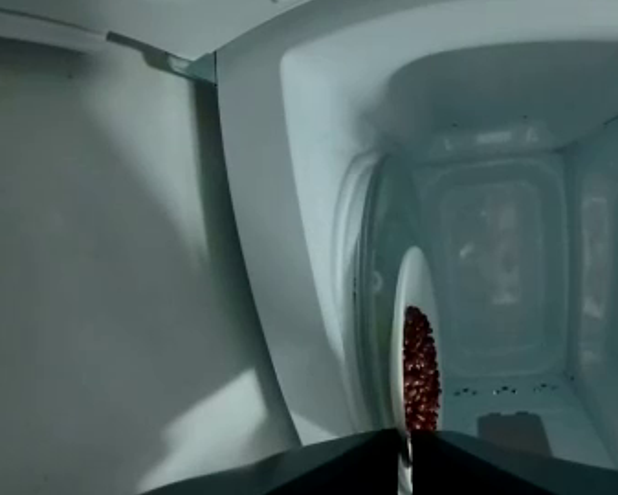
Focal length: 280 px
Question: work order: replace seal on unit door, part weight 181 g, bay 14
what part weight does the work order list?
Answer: the work order lists a part weight of 181 g.

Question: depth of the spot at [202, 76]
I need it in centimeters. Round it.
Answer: ~10 centimetres

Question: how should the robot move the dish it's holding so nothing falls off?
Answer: keep it level and move it slowly so the small red pieces don't slide off.

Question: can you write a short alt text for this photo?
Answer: a gripper holds a white dish of small dark red pieces inside an open white compartment.

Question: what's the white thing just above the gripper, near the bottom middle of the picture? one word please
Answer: plate

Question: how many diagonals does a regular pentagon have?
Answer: a regular pentagon has five diagonals.

